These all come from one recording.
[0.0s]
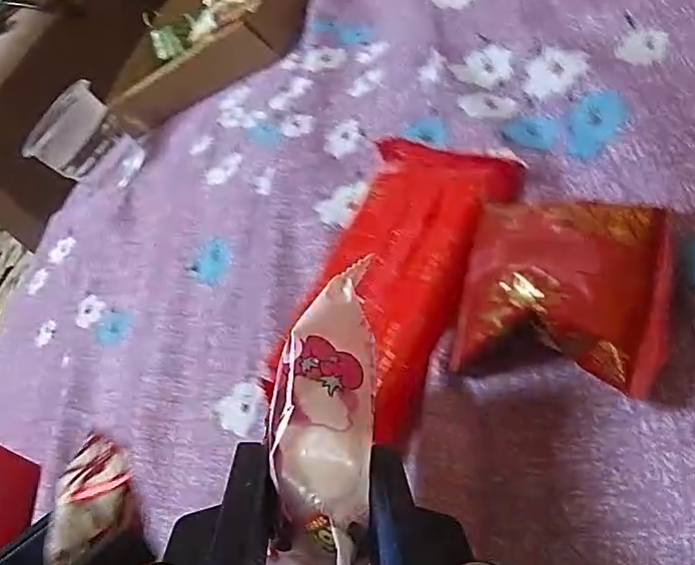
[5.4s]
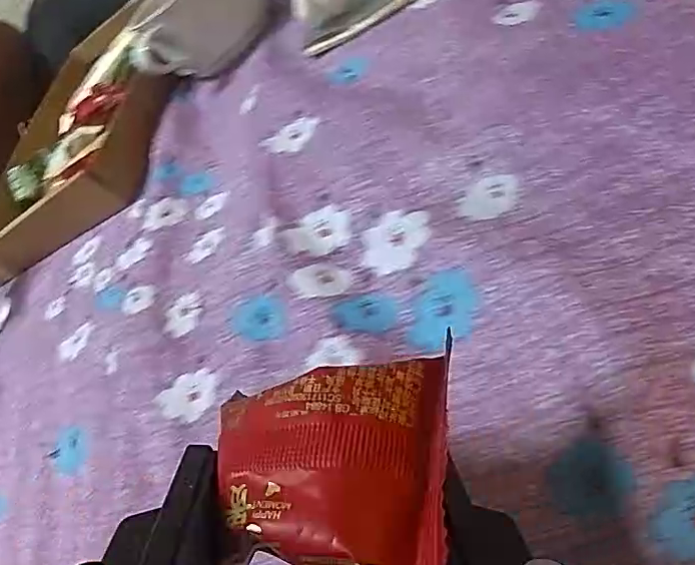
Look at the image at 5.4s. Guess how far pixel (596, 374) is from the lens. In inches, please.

Approx. 5.6 inches.

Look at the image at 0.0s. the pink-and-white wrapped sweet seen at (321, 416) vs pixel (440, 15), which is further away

Pixel (440, 15).

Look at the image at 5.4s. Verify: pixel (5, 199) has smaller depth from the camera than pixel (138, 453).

No.

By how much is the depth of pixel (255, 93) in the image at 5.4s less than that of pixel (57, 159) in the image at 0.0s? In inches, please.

3.4 inches.

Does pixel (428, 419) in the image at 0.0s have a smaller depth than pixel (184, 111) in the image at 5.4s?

Yes.

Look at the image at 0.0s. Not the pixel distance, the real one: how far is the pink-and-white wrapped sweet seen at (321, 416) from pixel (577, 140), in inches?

Approx. 5.1 inches.

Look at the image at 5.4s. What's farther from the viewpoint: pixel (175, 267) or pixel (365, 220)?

Pixel (175, 267).

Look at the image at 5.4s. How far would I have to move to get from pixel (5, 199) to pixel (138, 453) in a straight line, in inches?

Approx. 14.8 inches.

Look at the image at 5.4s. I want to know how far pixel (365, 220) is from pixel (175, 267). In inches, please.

Approx. 4.2 inches.

